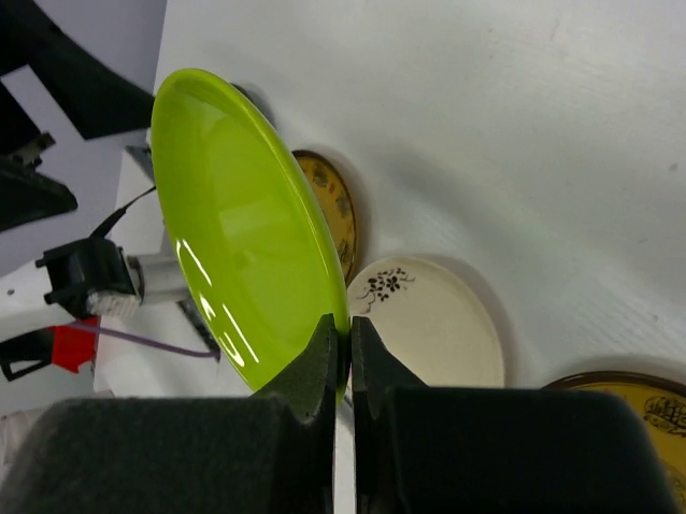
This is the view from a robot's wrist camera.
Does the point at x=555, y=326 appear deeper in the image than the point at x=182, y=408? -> Yes
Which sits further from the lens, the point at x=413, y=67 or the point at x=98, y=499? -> The point at x=413, y=67, I'd say.
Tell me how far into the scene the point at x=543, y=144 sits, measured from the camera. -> Its depth is about 25.3 cm.
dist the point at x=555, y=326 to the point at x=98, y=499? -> 27.2 cm or so.
